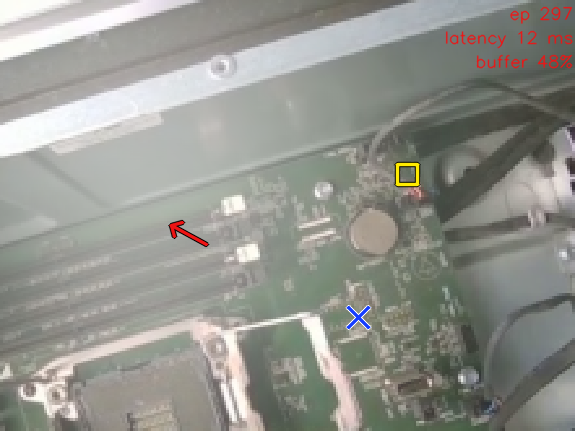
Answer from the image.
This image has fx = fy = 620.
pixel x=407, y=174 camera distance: 27.7 cm.
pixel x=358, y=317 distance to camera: 26.8 cm.
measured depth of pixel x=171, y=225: 26.4 cm.
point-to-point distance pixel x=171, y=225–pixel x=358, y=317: 9.0 cm.
